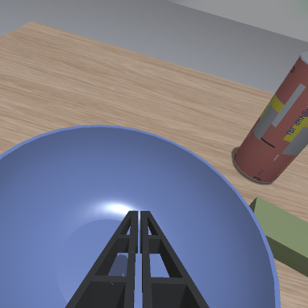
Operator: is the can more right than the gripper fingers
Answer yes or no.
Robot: yes
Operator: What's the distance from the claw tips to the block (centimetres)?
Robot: 15.5
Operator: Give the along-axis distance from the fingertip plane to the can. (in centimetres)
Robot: 10.5
